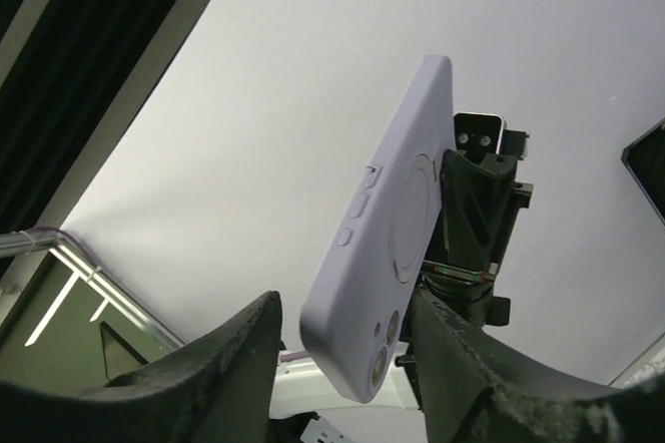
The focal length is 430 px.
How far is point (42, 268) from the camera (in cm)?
263.7
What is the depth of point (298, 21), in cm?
73.5
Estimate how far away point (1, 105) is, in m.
1.86
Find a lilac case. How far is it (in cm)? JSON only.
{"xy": [360, 295], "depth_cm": 15.3}
